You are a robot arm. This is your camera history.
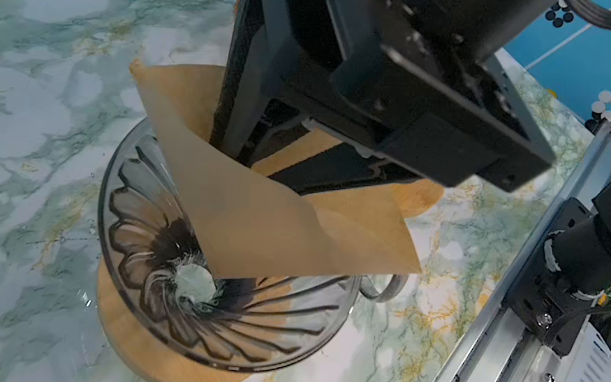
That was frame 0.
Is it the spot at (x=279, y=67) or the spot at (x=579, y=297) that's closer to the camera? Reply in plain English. The spot at (x=279, y=67), I think.
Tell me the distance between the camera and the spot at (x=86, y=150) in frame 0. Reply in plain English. I'd say 0.37 metres.
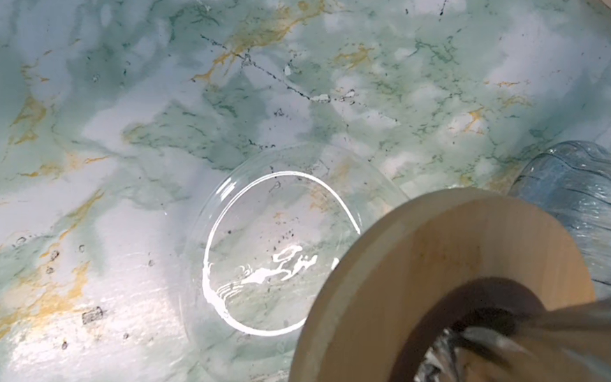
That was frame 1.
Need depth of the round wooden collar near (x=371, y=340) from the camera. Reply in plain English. Approximately 0.12 metres.
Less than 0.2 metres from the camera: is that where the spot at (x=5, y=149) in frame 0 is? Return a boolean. false
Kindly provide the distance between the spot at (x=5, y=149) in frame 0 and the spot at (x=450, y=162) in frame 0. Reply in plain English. roughly 0.35 metres
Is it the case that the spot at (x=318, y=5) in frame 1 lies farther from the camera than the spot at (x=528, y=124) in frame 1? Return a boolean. false
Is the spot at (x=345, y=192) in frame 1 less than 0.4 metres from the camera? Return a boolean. true
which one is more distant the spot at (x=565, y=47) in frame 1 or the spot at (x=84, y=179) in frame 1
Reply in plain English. The spot at (x=565, y=47) in frame 1, I'd say.
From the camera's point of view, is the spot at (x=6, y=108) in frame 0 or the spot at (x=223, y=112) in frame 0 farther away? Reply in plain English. Probably the spot at (x=6, y=108) in frame 0.
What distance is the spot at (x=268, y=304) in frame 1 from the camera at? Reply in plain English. Approximately 0.24 metres.
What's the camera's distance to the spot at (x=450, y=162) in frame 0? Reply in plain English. About 0.12 metres.
